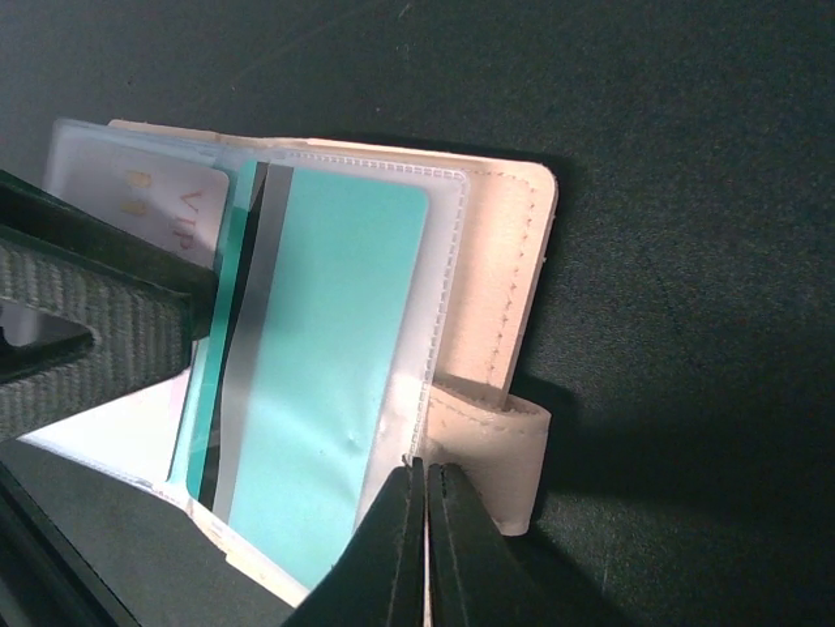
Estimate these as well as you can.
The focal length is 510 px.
Measured along its longest side, the teal credit card located at (300, 353) is about 0.09 m.
Judging by eye, the teal credit card located at (300, 353) is 0.11 m from the camera.
The estimated depth of the white credit card located at (163, 199) from the camera is 0.14 m.
